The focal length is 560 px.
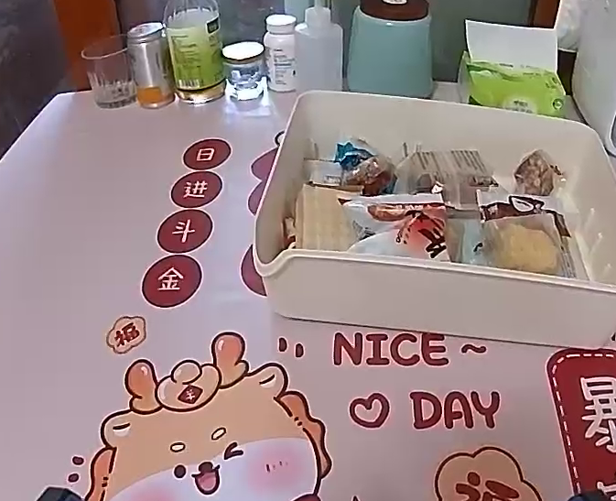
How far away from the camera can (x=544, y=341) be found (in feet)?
1.393

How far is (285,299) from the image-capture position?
1.442 ft

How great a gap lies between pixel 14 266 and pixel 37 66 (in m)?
0.466

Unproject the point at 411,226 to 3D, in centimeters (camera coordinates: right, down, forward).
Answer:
(7.5, -1.8, 40.9)

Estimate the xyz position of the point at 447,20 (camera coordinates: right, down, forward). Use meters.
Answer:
(0.194, -0.334, 0.744)

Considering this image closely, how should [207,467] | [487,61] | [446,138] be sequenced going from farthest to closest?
1. [487,61]
2. [446,138]
3. [207,467]

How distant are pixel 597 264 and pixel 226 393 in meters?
0.353

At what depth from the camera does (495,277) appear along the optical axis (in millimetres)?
381

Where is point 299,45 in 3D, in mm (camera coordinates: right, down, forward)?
(-11, -256, 668)

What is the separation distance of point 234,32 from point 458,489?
2.125 feet

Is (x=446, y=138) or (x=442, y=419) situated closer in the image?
(x=442, y=419)

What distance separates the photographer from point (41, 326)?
464 mm

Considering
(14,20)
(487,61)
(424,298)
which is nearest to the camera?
(424,298)

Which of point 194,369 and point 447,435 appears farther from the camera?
point 194,369

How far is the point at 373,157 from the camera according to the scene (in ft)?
1.759

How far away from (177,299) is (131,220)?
0.425ft

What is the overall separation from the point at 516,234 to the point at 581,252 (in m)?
0.136

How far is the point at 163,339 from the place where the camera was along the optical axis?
451mm

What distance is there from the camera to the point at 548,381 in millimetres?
409

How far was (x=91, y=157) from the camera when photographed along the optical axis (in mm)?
656

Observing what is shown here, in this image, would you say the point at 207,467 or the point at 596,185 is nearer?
the point at 207,467

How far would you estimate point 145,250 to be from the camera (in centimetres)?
52.8

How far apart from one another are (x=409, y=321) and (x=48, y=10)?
0.727 meters
